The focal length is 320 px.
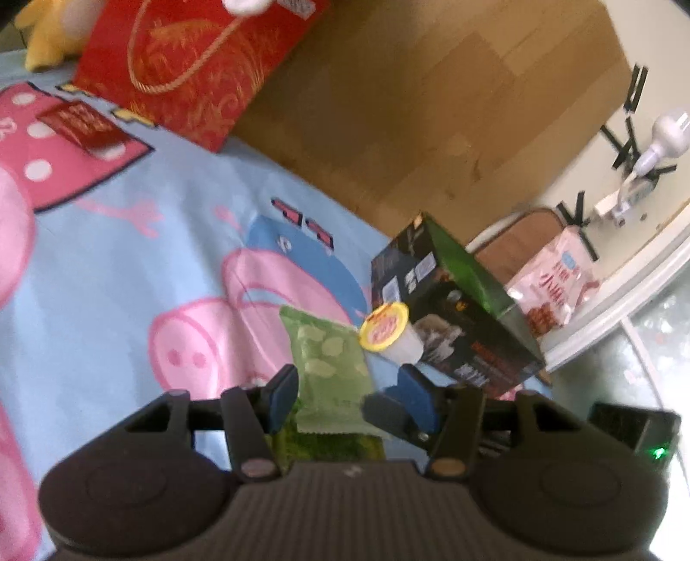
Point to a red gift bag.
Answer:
(194,65)

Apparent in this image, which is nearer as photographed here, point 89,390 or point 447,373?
point 89,390

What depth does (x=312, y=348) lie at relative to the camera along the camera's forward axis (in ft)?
0.630

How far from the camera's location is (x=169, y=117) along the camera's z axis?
239mm

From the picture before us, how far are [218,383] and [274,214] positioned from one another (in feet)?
0.591

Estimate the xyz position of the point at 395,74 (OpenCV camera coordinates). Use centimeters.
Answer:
(5.2, -27.2, 32.4)

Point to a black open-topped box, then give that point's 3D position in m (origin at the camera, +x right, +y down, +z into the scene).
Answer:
[453, 311], at (0.084, 0.012, 0.260)

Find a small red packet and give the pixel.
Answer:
[82, 125]

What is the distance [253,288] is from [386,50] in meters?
0.323

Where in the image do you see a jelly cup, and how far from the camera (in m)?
[386, 332], 0.239 m

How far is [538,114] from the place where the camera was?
1.128 ft

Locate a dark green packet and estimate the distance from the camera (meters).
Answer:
(328,445), 0.162 meters

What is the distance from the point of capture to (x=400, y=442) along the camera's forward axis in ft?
0.685

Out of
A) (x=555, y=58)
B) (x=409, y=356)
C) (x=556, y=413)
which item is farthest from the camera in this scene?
(x=555, y=58)

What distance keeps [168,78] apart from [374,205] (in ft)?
1.087

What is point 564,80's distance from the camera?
0.984ft

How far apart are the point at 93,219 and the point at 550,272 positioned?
1.918ft

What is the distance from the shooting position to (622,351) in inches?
21.54

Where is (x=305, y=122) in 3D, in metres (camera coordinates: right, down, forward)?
(-0.061, -0.222, 0.365)

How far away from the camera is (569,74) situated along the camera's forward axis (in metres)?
0.292

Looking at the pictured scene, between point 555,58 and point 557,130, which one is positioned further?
point 557,130

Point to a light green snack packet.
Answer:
[328,367]

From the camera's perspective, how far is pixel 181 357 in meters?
0.144
